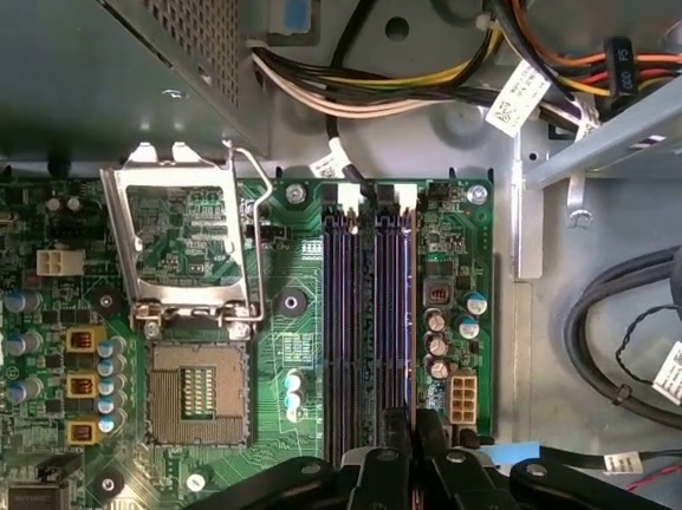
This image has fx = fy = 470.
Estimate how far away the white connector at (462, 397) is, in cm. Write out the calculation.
True size ≈ 2.1 cm
Opposite edges: (462, 371), (462, 425)
Apparent size = 425 − 371 = 54 px
Distance = focal length × true size / apparent size = 470 × 2.1 / 54 = 18.3 cm
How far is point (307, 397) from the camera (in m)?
0.189
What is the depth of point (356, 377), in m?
0.184
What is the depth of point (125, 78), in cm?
10.9
